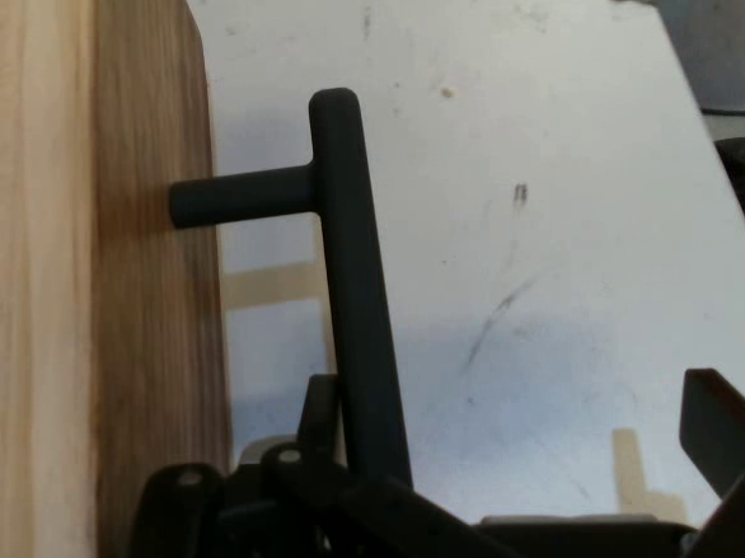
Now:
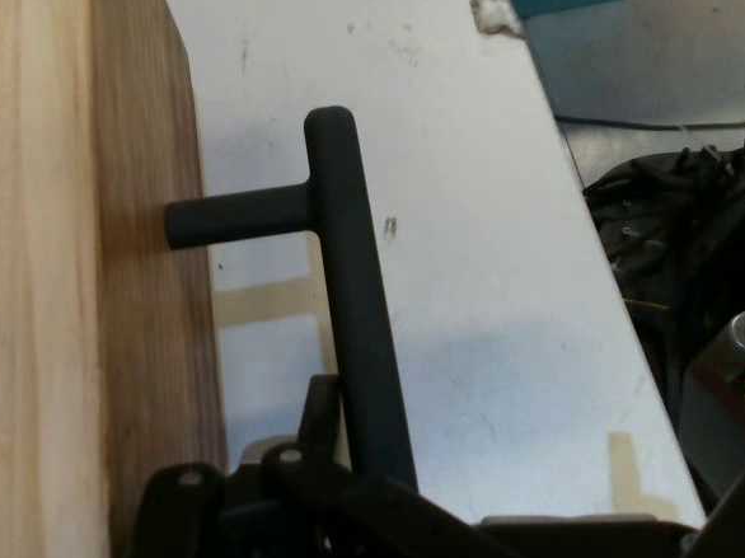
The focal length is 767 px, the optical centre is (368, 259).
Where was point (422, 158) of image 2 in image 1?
[552, 125]
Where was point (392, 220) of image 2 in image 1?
[522, 187]
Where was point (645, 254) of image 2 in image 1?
hidden
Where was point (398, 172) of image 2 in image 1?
[527, 139]
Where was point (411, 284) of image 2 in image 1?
[543, 252]
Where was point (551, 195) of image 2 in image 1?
[688, 164]
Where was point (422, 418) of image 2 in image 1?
[560, 387]
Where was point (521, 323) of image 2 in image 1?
[661, 294]
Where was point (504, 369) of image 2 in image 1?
[643, 339]
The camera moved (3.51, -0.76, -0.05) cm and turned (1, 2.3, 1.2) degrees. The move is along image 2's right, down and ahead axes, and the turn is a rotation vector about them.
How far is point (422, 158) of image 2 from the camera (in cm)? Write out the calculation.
In image 1: (552, 125)
Lens distortion: small
Without the rotation = (552, 125) rotated by (-1, -2.3, -1.2) degrees = (517, 136)
Disparity in x = 517 - 422 = 95 px
Pixels from centre = 517 - 368 = 149 px
Depth = (focal length * move right - pixels from centre * move ahead) / disparity = (767 * 3.51 - 149 * (-0.05)) / 95 = (2692.17 - (-7.45)) / 95 = 2699.62 / 95 = 28.4 cm
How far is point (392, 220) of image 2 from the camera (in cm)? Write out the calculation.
In image 1: (522, 187)
Lens distortion: small
Without the rotation = (522, 187) rotated by (-1, -2.3, -1.2) degrees = (489, 198)
Disparity in x = 489 - 392 = 97 px
Pixels from centre = 489 - 368 = 121 px
Depth = (focal length * move right - pixels from centre * move ahead) / disparity = (767 * 3.51 - 121 * (-0.05)) / 97 = (2692.17 - (-6.05)) / 97 = 2698.22 / 97 = 27.8 cm
